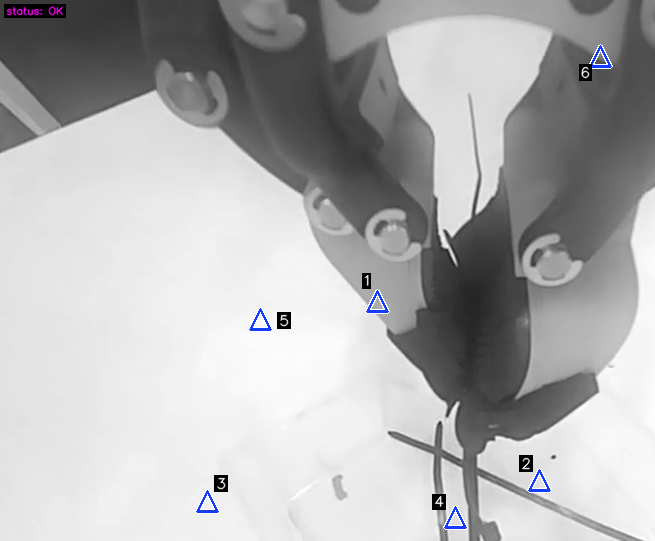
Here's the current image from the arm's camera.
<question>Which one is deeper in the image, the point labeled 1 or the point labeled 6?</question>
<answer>point labeled 1</answer>
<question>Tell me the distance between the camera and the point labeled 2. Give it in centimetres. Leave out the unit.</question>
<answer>15.4</answer>
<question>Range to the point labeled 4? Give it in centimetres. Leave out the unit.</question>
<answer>15.4</answer>
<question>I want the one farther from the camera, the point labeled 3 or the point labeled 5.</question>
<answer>point labeled 5</answer>
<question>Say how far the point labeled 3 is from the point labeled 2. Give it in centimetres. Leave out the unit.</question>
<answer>10.4</answer>
